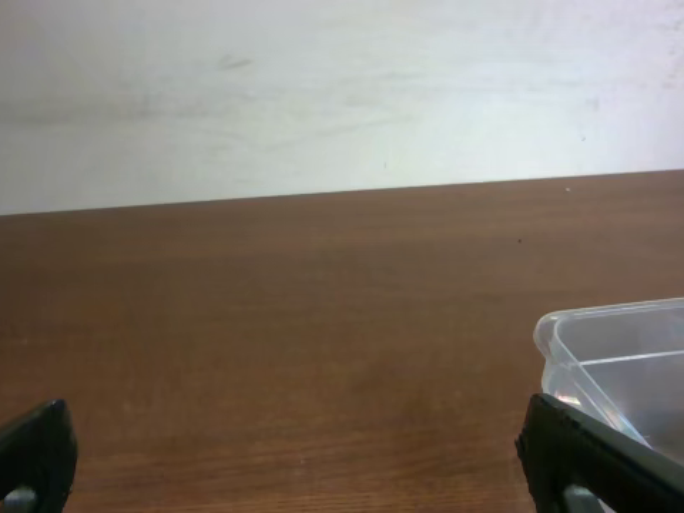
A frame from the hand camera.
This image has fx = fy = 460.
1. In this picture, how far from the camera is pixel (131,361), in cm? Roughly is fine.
35
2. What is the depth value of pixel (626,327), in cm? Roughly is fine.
26
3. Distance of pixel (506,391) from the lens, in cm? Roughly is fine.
33
